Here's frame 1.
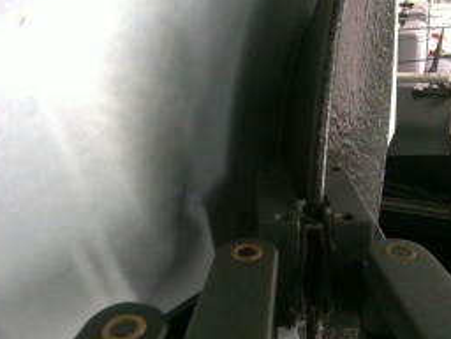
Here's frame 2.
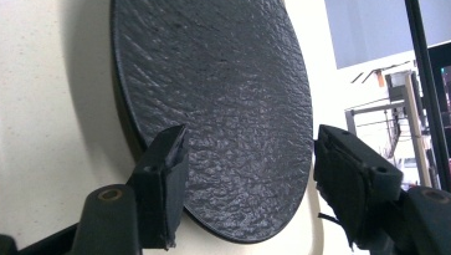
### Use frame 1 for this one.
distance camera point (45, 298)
0.072 m.

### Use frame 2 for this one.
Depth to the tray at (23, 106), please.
0.097 m.

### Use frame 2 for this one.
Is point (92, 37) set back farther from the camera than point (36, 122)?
Yes.

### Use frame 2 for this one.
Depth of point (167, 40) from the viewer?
0.139 m.

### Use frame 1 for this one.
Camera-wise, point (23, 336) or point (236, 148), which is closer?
Point (23, 336).

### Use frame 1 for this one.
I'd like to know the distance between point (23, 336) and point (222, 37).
0.085 m.

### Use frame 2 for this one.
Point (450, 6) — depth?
1.741 m.

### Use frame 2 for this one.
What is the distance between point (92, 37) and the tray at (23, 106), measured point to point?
0.044 m.

